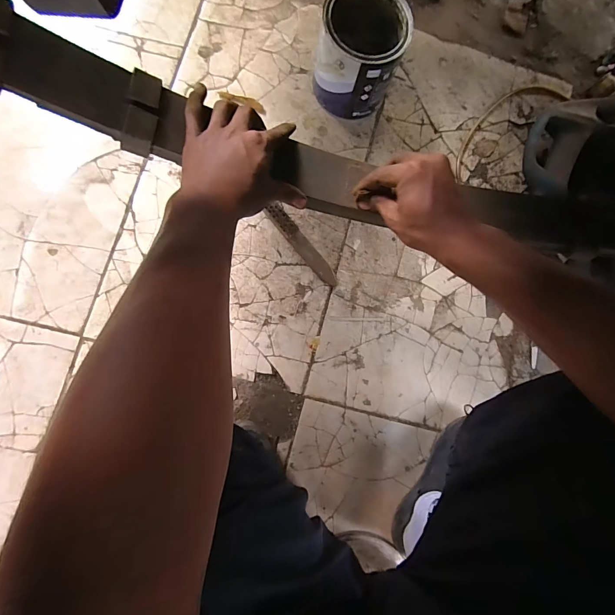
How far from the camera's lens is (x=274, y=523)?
262 millimetres

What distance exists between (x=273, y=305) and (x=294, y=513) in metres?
0.405

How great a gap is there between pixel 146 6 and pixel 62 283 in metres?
0.536

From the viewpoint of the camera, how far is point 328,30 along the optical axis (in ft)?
1.691

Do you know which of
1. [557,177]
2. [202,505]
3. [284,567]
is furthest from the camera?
[557,177]

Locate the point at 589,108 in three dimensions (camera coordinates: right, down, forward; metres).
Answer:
(0.537, -0.379, 0.609)

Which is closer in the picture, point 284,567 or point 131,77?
point 284,567

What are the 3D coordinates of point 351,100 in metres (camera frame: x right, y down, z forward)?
(0.083, -0.382, 0.612)

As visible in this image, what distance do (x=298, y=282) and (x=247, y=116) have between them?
33.9 cm

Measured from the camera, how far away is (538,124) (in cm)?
65.1

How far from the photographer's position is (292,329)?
63.9 centimetres

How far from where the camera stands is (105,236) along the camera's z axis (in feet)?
2.042

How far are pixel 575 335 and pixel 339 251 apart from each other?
0.450m

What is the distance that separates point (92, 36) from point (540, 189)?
0.893 meters

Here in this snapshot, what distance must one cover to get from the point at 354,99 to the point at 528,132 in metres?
0.391

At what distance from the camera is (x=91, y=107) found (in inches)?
12.26

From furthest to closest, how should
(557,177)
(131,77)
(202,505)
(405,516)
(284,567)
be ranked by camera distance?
1. (557,177)
2. (405,516)
3. (131,77)
4. (284,567)
5. (202,505)

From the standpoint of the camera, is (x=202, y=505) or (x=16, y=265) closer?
(x=202, y=505)

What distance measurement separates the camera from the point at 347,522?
604mm

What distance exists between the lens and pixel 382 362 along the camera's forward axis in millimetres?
646

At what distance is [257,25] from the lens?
2.141 feet

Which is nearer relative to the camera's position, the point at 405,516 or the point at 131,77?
the point at 131,77

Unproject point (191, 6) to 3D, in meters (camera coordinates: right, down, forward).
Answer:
(-0.221, -0.576, 0.643)
